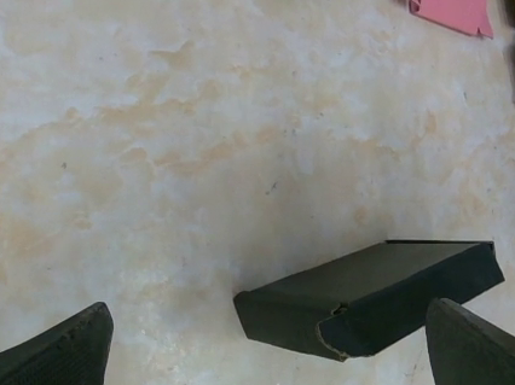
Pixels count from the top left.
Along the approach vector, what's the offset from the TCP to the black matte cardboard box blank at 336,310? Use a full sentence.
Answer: The forward distance from the fingertips along the tool axis to the black matte cardboard box blank at 336,310 is 0.046 meters.
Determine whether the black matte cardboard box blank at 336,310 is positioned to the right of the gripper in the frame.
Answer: Yes
